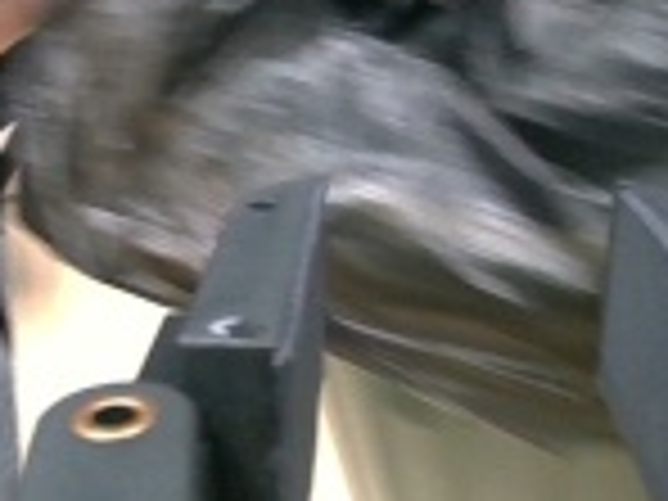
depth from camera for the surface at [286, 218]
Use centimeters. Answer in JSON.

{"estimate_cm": 10}

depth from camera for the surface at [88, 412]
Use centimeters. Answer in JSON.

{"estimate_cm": 7}

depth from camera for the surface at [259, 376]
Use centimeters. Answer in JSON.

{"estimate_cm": 7}

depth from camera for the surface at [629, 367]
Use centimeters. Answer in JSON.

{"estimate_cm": 10}

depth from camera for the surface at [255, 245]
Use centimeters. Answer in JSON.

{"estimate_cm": 9}

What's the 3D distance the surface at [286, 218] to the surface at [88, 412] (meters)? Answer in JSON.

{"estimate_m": 0.03}

